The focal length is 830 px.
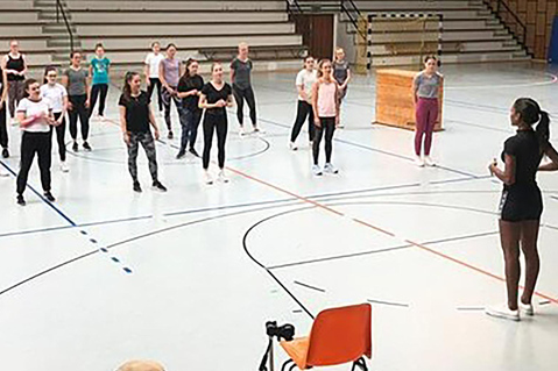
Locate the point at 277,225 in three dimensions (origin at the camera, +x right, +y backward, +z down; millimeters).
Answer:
(-15, -9009, 426)

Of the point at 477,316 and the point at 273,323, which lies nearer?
the point at 273,323

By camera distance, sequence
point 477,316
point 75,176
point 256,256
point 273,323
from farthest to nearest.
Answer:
point 75,176
point 256,256
point 477,316
point 273,323

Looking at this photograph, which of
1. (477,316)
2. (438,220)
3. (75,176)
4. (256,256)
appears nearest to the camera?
(477,316)

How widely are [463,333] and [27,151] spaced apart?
5.74 metres

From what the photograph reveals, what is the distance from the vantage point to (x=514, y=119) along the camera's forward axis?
622cm

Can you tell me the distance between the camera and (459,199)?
406 inches

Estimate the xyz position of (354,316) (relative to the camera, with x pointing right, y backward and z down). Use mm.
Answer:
(403, -4517, 705)

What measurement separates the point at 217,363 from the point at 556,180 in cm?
733

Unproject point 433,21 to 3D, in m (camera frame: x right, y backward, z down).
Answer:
(5.72, -31.09, -6.08)

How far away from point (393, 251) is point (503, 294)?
54.2 inches

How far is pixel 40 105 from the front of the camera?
9.56 meters

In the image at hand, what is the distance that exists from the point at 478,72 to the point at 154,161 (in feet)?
62.7

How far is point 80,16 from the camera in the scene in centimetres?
2730

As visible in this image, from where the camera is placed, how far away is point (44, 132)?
32.0ft

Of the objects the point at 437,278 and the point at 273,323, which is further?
the point at 437,278

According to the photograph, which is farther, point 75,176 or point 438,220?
point 75,176

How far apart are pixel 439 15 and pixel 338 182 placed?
22.2m

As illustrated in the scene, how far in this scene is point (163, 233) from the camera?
8.61 meters

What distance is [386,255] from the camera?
7.99 m

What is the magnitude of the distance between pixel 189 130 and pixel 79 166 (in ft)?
5.80

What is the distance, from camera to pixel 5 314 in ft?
20.5

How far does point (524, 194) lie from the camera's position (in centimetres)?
618
